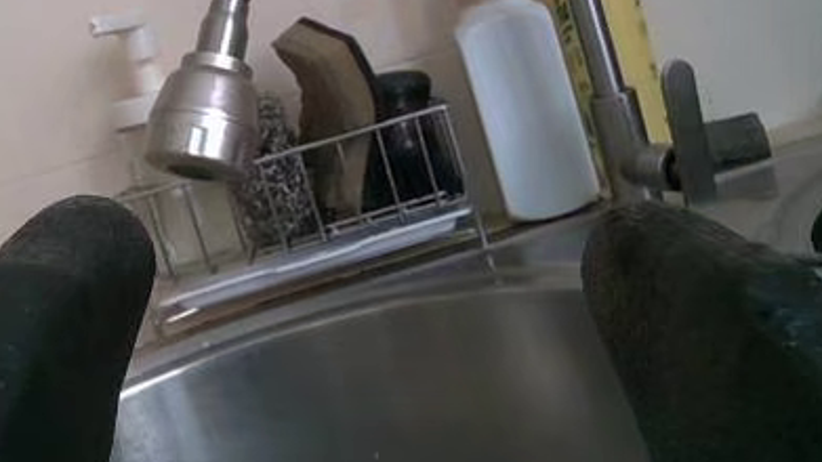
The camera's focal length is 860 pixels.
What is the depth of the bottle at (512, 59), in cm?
47.1
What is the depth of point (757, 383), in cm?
6.8
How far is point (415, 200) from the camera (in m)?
0.484
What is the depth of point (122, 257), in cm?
9.5
